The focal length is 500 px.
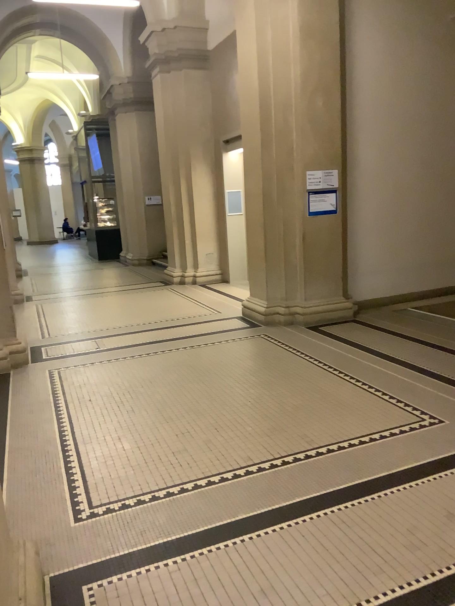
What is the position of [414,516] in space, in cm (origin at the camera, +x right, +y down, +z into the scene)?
(89, 104, 238)

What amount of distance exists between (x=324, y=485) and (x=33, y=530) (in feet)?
4.81

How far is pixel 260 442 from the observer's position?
10.5 feet

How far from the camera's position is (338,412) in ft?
11.7

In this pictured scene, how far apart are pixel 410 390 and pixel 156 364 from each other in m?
2.30

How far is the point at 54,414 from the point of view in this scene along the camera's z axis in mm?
3756

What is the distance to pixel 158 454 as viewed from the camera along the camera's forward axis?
3.08 metres

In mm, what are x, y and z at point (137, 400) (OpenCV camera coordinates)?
(-704, 821, 3980)

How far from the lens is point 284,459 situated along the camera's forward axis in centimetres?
295

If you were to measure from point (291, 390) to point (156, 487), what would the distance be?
1608mm

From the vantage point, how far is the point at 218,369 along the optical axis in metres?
4.62

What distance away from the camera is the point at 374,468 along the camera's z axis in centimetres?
280

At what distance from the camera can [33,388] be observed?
4355 millimetres

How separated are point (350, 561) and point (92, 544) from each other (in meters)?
1.14

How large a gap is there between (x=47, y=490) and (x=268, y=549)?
1.27 metres

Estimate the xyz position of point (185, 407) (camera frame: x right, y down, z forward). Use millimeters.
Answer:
(-315, 839, 3809)

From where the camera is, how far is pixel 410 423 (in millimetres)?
3299
